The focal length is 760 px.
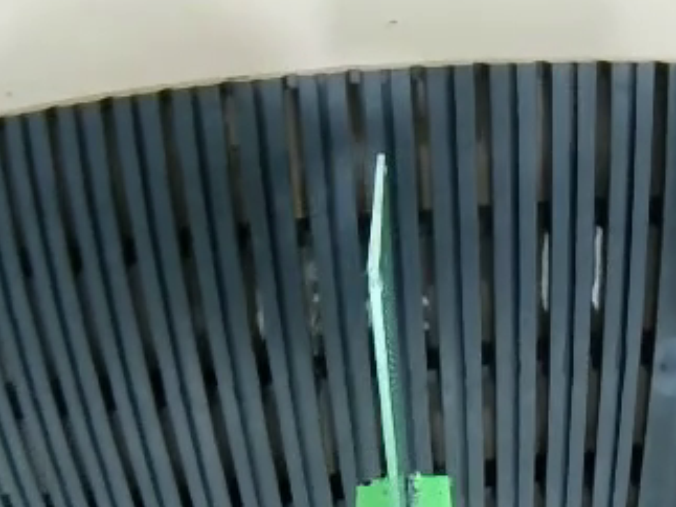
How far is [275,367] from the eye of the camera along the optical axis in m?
0.210

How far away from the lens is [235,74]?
0.680 ft

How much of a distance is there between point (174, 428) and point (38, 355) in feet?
0.151

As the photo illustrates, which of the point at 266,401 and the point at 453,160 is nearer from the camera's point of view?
the point at 453,160

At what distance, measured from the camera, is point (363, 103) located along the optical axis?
0.623 feet

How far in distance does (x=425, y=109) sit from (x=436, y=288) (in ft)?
0.157

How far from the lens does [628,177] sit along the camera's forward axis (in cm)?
19.1

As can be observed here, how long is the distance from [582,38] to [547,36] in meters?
0.010

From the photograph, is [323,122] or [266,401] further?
[266,401]

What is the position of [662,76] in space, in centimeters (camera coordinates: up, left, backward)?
(4.8, -8.3, -18.4)

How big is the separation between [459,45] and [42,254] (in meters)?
0.128

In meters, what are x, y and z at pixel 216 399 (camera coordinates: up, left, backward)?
(-0.041, 0.036, -0.216)

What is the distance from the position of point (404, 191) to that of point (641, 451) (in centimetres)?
11.0

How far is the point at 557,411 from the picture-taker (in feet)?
0.689

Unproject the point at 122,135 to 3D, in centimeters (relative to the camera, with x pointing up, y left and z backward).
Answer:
(3.1, 5.6, -19.2)

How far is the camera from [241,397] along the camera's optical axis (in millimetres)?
214

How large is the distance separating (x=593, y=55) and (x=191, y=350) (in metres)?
0.140

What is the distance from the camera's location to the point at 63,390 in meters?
0.213

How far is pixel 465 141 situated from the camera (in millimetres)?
189

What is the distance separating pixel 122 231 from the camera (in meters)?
0.203
